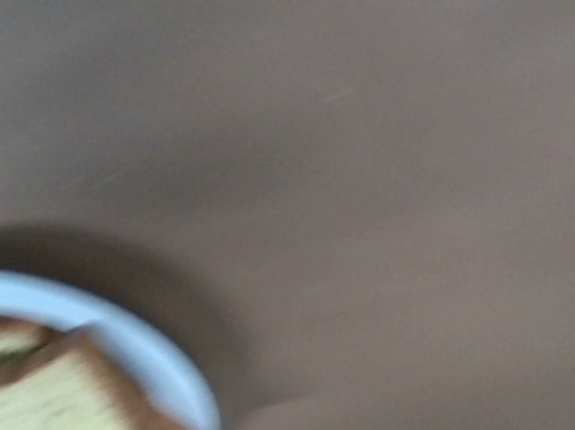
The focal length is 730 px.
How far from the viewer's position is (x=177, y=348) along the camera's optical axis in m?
0.419

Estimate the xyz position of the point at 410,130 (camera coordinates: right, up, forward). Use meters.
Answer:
(0.055, 0.037, 0.319)

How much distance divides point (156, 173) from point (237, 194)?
0.128ft

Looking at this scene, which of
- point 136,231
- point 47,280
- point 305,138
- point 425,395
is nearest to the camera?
point 305,138

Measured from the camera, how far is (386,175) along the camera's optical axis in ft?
1.100

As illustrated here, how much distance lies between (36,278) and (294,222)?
145 millimetres

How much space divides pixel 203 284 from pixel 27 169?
10.6cm

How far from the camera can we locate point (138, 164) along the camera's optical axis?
1.121 ft

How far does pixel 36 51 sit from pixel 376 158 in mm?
154

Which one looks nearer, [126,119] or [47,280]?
[126,119]

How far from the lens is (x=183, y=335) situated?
1.352 feet

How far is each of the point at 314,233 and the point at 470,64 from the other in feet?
0.371

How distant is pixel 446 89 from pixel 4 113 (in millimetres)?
196

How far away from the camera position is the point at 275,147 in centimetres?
33.0

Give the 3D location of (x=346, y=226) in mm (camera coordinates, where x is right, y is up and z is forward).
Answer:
(29, -5, 355)

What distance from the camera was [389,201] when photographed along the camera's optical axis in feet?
1.130

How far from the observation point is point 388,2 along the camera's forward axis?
28.5 cm

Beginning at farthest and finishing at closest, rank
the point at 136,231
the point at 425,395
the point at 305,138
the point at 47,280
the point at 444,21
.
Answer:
the point at 425,395
the point at 47,280
the point at 136,231
the point at 305,138
the point at 444,21

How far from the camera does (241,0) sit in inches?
11.36

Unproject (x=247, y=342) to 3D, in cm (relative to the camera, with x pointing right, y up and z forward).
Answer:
(-2.2, -7.2, 41.2)

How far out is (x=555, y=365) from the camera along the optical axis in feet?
1.334

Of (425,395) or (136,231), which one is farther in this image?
(425,395)

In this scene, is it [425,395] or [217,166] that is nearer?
[217,166]
